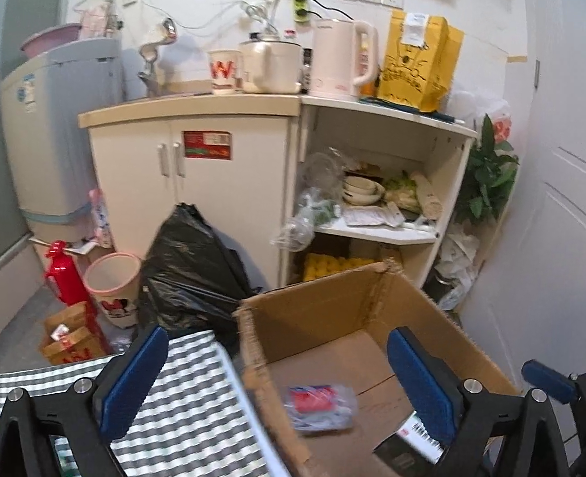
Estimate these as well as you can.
Q1. Next: depth of the black-and-white checked tablecloth at pixel (180, 431) minus depth of the barcode at pixel (415, 443). (Unit: centimetres) No need to be exact. Number only.
A1. 4

Q2. Find the depth of the red label at pixel (320, 400). (Unit: centimetres) No need to be exact. Number only.
A2. 28

Q3. Give me the direct distance from the black-and-white checked tablecloth at pixel (180, 431) to the red label at pixel (320, 400). (Unit: centimetres) No need to be exact. Number only.
A3. 17

